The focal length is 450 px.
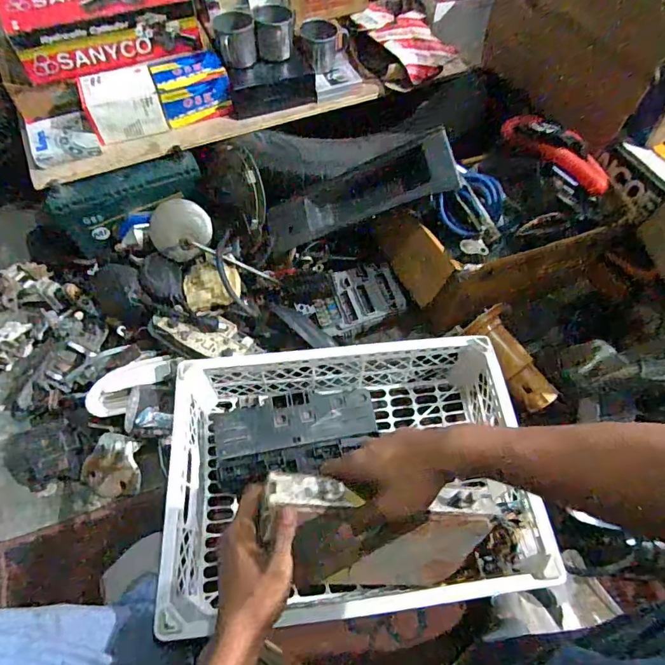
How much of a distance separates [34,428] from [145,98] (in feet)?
1.797

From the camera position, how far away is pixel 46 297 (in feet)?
2.574

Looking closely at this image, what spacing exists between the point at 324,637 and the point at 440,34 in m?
1.000

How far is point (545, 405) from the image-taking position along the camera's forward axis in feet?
2.283

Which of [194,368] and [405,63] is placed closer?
[194,368]

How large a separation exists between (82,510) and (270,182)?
1.897ft

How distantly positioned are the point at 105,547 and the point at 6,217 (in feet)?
2.228

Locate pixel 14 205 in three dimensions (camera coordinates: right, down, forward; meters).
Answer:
(-0.637, -0.254, 0.905)

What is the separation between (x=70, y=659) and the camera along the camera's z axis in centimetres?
40.7

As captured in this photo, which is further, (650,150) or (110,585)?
(650,150)

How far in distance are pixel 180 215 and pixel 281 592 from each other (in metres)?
0.580

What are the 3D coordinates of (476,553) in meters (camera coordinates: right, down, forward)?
(0.161, 0.247, 0.505)

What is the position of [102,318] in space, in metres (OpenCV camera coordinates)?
(-0.401, -0.024, 0.787)

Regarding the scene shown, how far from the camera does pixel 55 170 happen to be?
69.0 cm

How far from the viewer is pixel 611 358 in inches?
27.31

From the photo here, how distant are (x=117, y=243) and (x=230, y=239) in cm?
18.9

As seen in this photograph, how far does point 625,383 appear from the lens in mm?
679

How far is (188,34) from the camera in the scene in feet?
2.314

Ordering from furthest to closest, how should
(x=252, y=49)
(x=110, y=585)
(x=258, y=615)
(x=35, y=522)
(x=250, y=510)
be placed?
(x=252, y=49), (x=35, y=522), (x=110, y=585), (x=250, y=510), (x=258, y=615)

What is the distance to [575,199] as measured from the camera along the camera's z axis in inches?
27.03

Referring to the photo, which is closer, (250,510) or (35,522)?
(250,510)

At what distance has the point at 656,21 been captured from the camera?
0.596m

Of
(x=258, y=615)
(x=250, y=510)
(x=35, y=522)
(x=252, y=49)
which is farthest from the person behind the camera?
(x=252, y=49)
